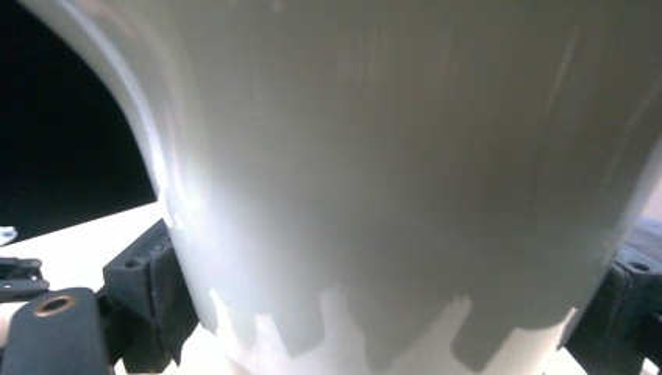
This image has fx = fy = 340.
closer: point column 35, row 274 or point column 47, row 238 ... point column 35, row 274
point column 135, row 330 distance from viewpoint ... 2.6 inches
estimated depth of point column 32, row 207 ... 19.9 inches
